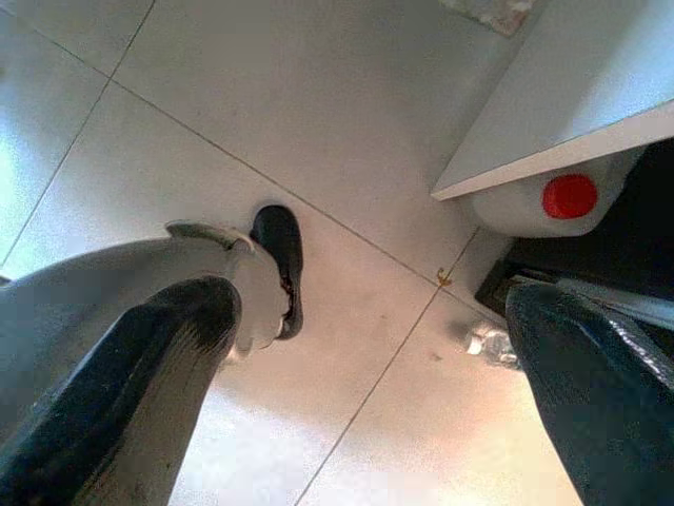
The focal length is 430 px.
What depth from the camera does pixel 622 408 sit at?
64mm

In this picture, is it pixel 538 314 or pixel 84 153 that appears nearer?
pixel 538 314

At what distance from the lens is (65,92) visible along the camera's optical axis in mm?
617

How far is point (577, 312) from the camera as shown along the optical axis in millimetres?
77

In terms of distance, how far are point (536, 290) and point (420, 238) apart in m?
0.550

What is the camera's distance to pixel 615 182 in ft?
1.332

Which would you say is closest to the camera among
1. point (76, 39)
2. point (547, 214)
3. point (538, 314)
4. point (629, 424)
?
point (629, 424)

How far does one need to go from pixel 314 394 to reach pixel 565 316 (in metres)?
0.623

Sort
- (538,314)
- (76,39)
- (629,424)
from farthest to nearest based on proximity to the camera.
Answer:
(76,39)
(538,314)
(629,424)

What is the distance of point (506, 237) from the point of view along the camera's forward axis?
0.622 metres

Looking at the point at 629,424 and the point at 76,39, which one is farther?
the point at 76,39

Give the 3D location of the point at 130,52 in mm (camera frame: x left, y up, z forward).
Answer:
(300, 289, 610)

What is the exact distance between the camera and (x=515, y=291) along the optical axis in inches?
3.93

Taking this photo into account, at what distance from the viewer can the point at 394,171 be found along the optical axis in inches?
24.58

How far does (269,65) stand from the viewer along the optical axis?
0.608m

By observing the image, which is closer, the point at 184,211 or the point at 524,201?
the point at 524,201

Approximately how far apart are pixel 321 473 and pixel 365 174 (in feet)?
1.556

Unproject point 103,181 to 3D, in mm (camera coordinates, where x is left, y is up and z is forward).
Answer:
(347, 103, 629)

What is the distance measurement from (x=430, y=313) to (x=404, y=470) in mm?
260

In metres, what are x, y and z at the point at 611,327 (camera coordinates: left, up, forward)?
(-0.046, -0.013, 0.071)

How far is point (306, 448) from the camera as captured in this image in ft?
2.185

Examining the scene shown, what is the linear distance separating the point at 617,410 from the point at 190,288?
3.16 inches

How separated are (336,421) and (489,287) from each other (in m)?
0.312
